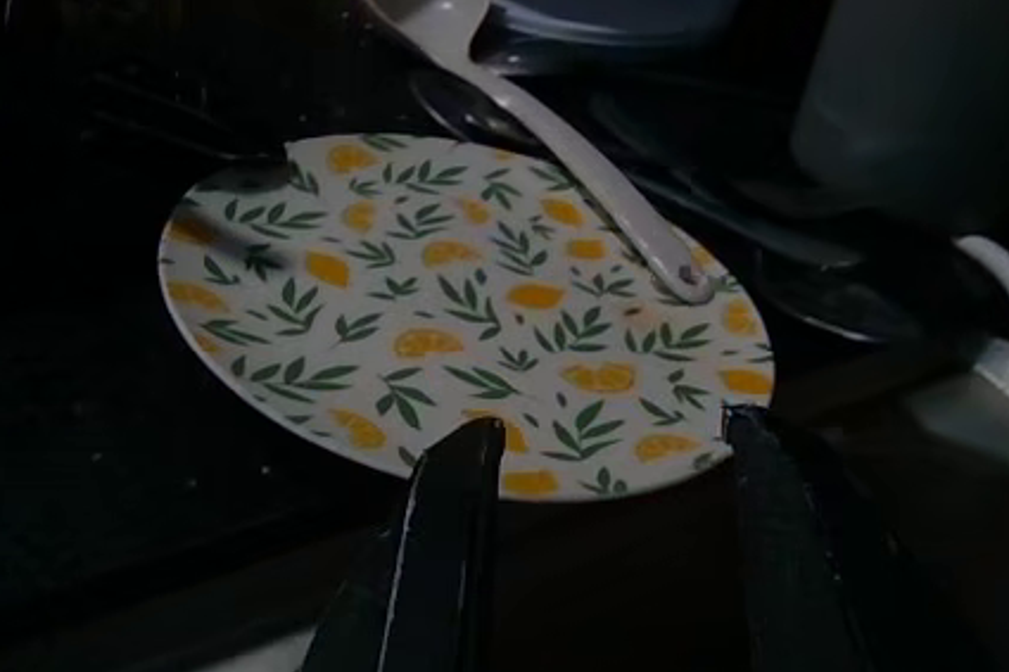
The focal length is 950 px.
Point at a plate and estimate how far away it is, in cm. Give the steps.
Location: (388, 288)
Endpoints: (160, 255), (773, 377)
Size in the image = √((773 − 160)² + (377 − 255)²) = 625 px
Real size ≈ 19.9 cm
Distance = focal length × real size / size in the image = 950 × 19.9 / 625 = 30.2 cm
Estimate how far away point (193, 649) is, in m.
0.230
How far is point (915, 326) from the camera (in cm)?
37.6
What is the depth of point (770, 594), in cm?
9.0
